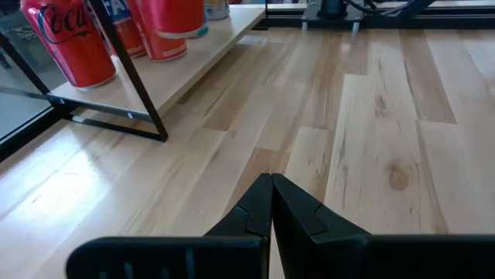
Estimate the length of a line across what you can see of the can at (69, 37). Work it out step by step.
Physical size ≈ 6.5 cm
Endpoints: (48, 51), (92, 23)
Size in pixels = √((92 - 48)² + (51 - 23)²) = 52 px
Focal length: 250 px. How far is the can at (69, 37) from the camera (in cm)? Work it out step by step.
Depth = focal length · physical size / size in pixels = 250 · 6.5 / 52 = 31.2 cm
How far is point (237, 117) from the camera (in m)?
0.350
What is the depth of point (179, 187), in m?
0.267
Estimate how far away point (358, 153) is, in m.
0.276
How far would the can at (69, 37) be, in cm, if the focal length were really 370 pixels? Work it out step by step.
Depth = focal length · physical size / size in pixels = 370 · 6.5 / 52 = 46.2 cm
